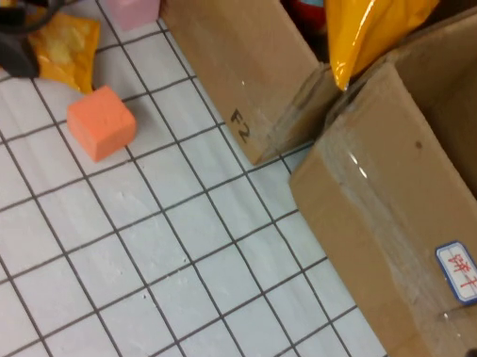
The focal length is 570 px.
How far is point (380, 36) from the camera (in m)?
0.34
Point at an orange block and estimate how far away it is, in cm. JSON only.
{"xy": [102, 123], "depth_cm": 41.4}
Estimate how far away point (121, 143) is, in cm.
44.1
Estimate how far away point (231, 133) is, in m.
0.48
